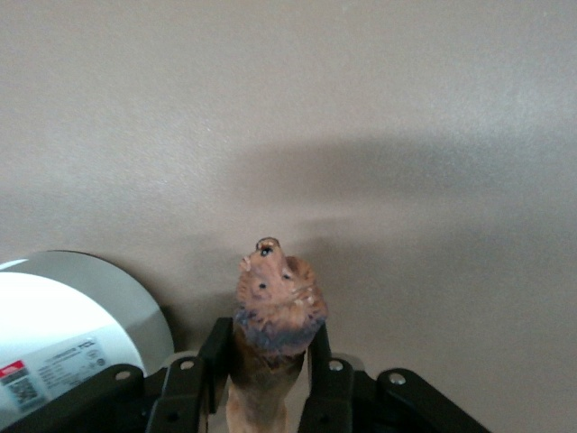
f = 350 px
The lion statue near [270, 334] is at a depth of 106 millimetres.
The point at [81, 319] lies at roughly 154 millimetres from the camera.
Seen from the camera, of the point at [156, 55] and the point at [443, 360] the further one is the point at [443, 360].
The vector from the point at [148, 330] to the lion statue near [270, 334] has a length of 91 millimetres.
The distance between the lens and the point at [475, 204] is 183 millimetres.
